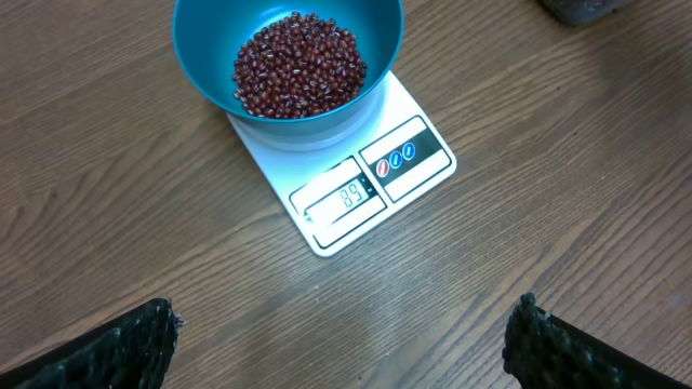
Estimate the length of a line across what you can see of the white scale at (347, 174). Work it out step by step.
Actual size ≈ 15.2 cm
Edges: (274, 189), (413, 99)
Size in the image = √((413 − 274)² + (189 − 99)²) = 166 px
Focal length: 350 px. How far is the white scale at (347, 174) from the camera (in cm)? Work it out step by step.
Distance from the camera = focal length × actual size / size in the image = 350 × 15.2 / 166 = 32.0 cm
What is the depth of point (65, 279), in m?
0.305
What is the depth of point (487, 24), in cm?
37.7
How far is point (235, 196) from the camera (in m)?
0.326
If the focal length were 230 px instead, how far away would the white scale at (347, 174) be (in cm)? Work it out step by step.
Distance from the camera = focal length × actual size / size in the image = 230 × 15.2 / 166 = 21.1 cm
